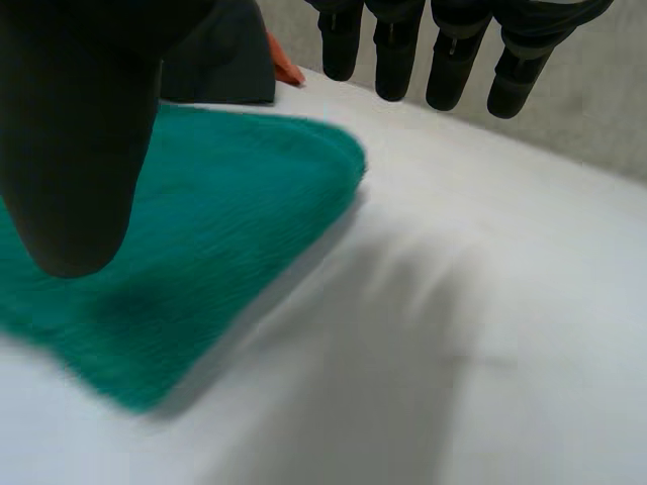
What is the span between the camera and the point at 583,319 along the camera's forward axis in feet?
0.75

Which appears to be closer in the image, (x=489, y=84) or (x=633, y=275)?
(x=633, y=275)

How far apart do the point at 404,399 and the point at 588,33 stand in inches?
22.63

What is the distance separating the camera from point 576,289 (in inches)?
10.02

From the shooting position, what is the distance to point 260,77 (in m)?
0.45

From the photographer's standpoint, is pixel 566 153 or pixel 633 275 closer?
pixel 633 275

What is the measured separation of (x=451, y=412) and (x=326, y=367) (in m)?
0.05

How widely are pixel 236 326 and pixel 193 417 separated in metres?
0.04

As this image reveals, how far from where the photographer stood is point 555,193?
1.360 feet

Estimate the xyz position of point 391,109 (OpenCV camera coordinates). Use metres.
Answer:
(0.108, -0.195, 0.600)

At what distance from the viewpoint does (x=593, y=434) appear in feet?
0.53

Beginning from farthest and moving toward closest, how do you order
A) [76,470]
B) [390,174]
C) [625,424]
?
[390,174], [625,424], [76,470]

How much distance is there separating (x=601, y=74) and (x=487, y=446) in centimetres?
56.3

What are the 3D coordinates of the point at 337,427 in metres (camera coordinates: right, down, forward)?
(0.006, 0.069, 0.144)

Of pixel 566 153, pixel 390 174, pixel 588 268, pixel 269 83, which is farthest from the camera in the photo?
pixel 566 153

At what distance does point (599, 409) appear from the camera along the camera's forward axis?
17.5 centimetres

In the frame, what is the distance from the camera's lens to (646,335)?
0.23 metres

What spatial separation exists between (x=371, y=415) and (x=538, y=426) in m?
0.07

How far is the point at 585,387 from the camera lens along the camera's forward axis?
0.18 meters

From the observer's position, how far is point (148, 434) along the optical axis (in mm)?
129

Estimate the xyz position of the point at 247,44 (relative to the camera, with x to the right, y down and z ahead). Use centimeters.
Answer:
(-8.1, -21.7, 44.3)

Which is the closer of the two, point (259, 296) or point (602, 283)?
point (259, 296)
